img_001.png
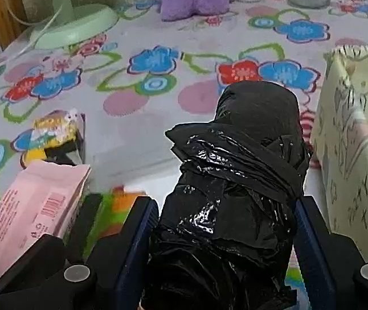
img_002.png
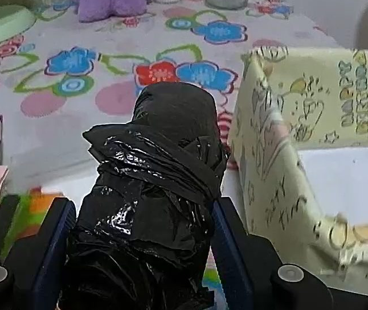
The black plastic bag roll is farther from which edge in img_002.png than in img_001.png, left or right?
right
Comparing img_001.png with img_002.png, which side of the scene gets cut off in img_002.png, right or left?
left
